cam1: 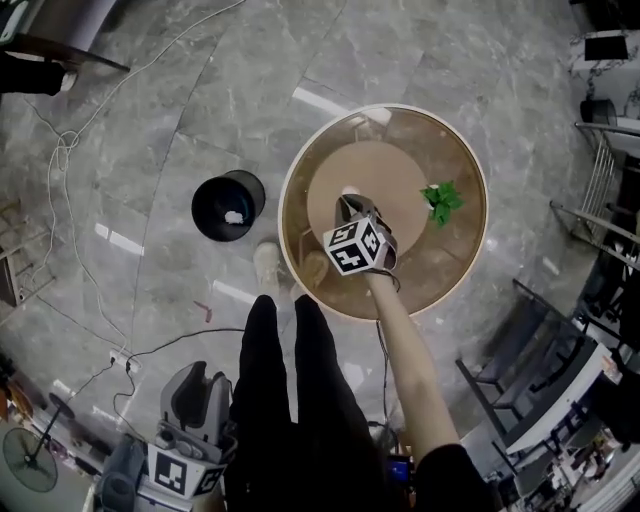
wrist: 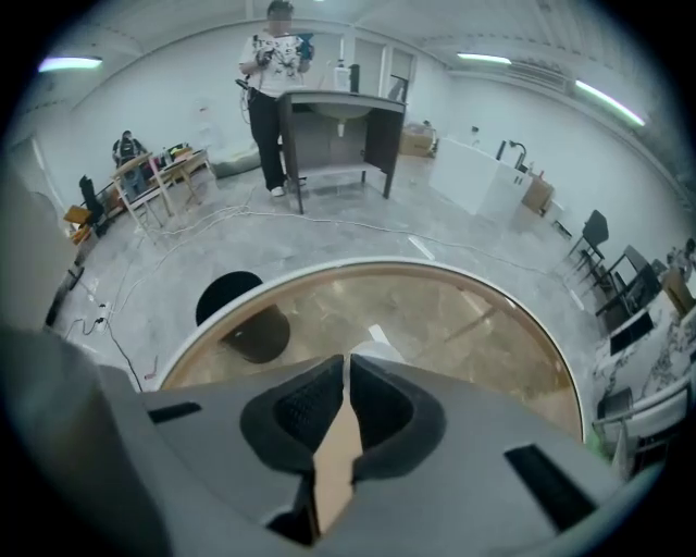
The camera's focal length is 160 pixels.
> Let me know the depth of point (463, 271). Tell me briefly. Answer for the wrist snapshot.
About 8.4 inches from the camera.
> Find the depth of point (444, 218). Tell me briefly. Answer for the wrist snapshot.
45.6 inches.
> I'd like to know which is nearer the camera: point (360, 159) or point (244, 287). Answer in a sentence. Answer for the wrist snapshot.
Point (244, 287) is closer.
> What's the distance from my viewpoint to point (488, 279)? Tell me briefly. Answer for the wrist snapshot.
Around 30.4 inches.
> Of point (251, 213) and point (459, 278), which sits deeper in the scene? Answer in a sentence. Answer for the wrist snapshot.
Point (251, 213), it's more distant.
